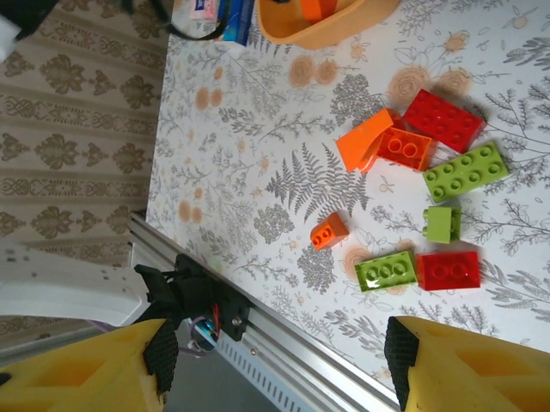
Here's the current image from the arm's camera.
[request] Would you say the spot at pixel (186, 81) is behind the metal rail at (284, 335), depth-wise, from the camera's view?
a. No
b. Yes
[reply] b. Yes
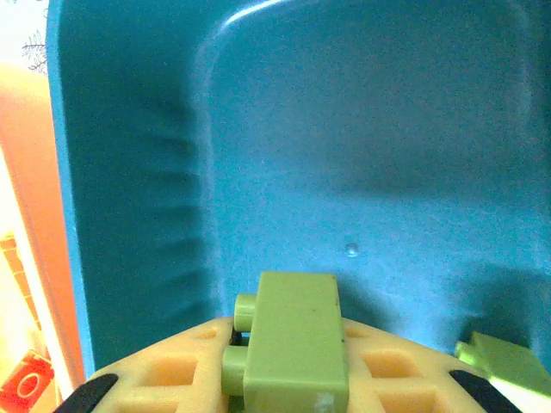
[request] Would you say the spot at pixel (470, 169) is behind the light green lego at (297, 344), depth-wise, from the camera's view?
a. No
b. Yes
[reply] b. Yes
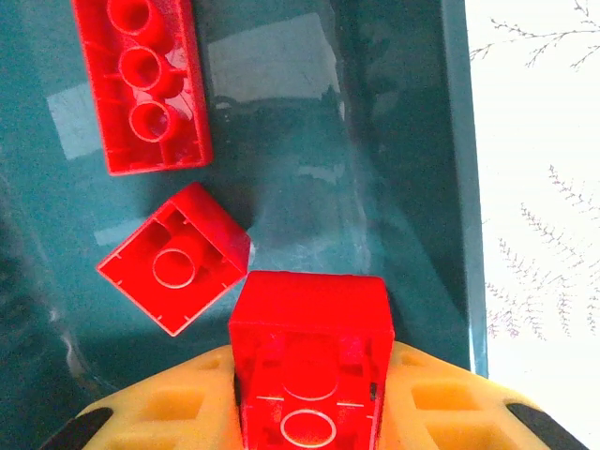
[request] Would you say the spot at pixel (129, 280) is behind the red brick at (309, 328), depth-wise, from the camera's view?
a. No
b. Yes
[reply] b. Yes
